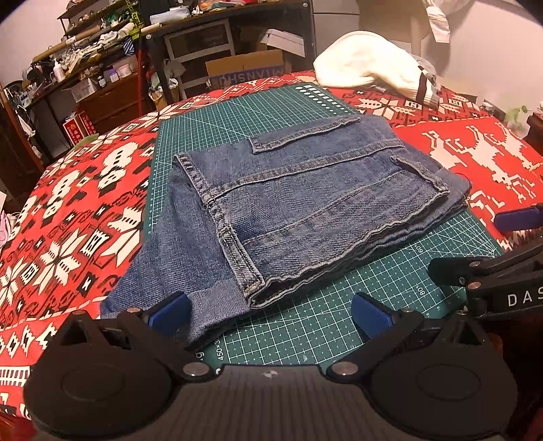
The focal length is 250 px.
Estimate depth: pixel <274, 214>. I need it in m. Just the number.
0.180
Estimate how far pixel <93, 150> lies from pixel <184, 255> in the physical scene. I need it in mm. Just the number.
417
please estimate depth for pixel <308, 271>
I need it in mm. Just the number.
146
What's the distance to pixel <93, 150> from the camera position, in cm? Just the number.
40.1
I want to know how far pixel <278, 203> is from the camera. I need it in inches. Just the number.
7.3
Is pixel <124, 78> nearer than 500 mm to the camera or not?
no
